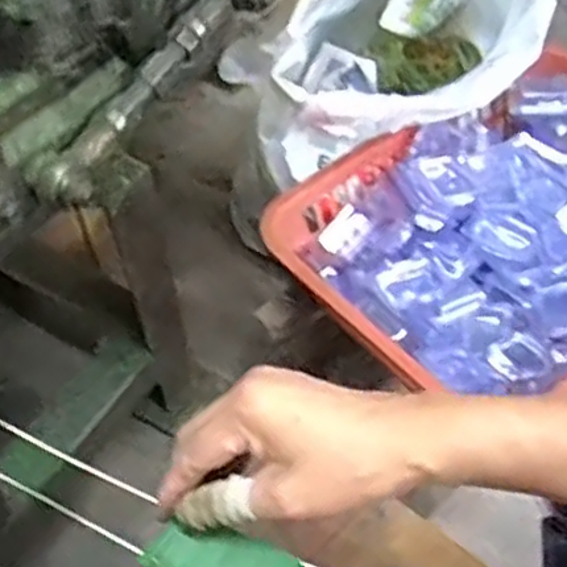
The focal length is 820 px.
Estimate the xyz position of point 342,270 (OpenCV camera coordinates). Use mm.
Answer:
(69, -13, 946)

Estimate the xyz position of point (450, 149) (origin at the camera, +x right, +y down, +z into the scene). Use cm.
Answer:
(21.3, -16.7, 104.1)

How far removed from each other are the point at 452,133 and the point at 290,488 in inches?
29.60

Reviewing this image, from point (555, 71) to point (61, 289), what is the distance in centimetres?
70.1

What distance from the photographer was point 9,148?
0.644 metres

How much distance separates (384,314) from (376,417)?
0.577 metres

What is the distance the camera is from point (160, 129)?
150.9 centimetres

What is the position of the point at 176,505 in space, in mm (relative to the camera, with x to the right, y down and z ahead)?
(-50, 104, 383)

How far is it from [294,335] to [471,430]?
65.2cm

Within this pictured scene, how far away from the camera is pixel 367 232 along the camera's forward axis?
99.5 centimetres

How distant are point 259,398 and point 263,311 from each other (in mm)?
682

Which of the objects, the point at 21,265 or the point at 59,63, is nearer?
the point at 59,63

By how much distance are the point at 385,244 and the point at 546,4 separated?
1.133 ft

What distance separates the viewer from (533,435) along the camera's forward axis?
0.351 meters

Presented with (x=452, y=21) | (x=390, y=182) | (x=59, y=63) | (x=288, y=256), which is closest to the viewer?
(x=59, y=63)

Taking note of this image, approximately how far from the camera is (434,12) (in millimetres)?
1145

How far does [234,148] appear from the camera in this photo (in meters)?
1.534

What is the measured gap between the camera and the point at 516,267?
972mm

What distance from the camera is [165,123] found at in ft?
4.947

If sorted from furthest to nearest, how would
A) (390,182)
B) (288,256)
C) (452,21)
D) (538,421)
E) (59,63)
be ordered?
(452,21) > (390,182) > (288,256) > (59,63) > (538,421)

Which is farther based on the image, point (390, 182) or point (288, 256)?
point (390, 182)

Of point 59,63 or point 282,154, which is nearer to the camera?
point 59,63

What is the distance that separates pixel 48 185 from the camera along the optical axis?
65.7 centimetres
